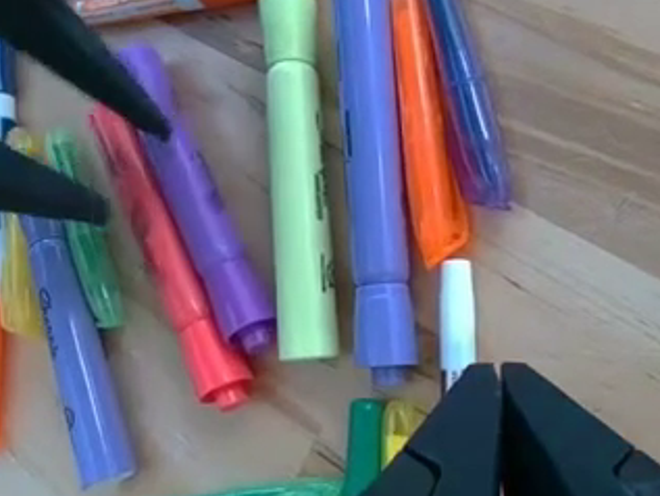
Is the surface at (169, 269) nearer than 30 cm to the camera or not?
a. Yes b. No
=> a
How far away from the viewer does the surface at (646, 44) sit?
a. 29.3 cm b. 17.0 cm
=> b
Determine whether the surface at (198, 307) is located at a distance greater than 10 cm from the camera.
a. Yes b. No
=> a
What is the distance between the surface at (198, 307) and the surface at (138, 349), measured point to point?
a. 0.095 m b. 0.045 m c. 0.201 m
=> b
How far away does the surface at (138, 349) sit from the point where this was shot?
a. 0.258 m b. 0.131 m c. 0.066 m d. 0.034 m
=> a
